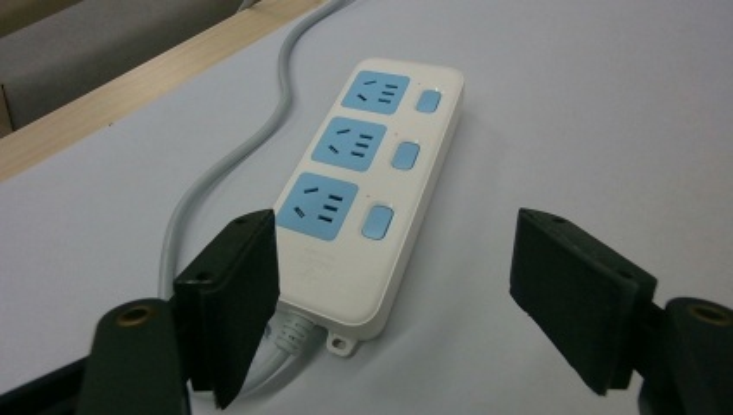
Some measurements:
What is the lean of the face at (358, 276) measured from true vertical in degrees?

86

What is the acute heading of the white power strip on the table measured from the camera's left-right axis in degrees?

68

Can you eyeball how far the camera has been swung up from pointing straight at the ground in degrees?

33

